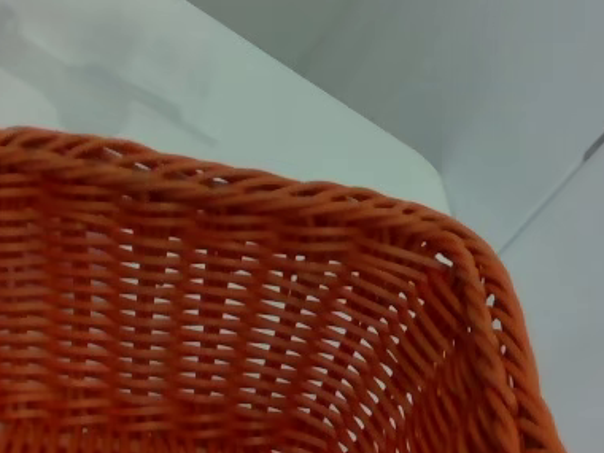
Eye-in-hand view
### Quick one: depth of the surface at 533,115 in mm?
729

### Nearer to camera: the surface at 590,99, or the surface at 601,407?
surface at 601,407

### dist the surface at 590,99 to the surface at 533,115 in mm?
70

### Give me the depth of the surface at 514,229. (in mm)
680

### The surface at 520,202 or the surface at 552,369: which one is farther away from the camera?
surface at 520,202

### How much distance separates the camera from the surface at 549,210 in mm?
647

### Between the surface at 549,210 and the surface at 514,229, how far is it in mm?
39

